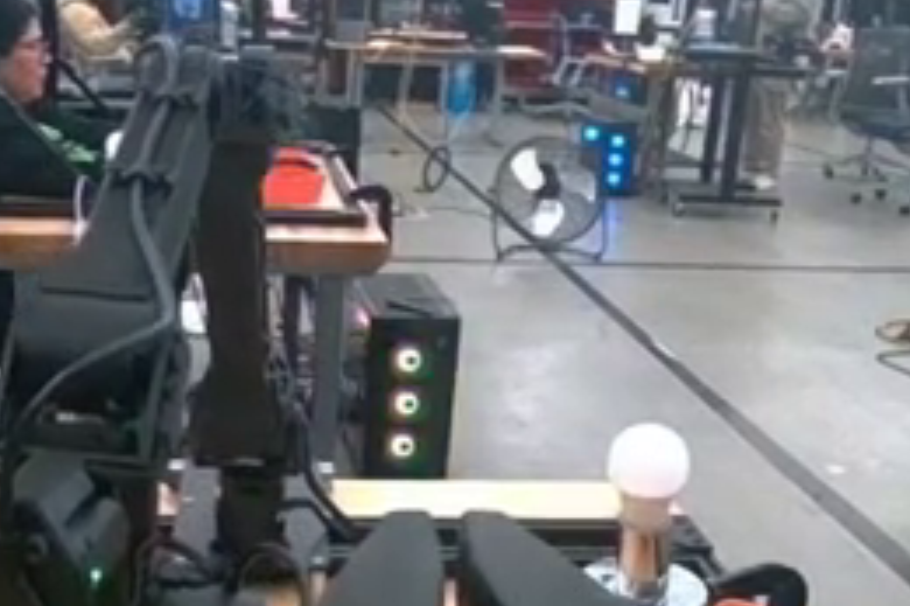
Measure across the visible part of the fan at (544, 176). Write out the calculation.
True size ≈ 55.2 cm
Edges: (541, 137), (550, 249)
Size in the image = √((550 − 541)² + (249 − 137)²) = 112 px
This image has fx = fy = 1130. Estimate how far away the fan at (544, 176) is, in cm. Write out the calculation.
Depth = focal length × true size ÷ size in the image = 1130 × 55.2 ÷ 112 = 556.9 cm
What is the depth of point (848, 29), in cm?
532.5
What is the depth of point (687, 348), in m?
4.531
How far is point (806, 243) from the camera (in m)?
5.860
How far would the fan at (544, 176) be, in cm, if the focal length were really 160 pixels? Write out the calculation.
Depth = focal length × true size ÷ size in the image = 160 × 55.2 ÷ 112 = 78.9 cm
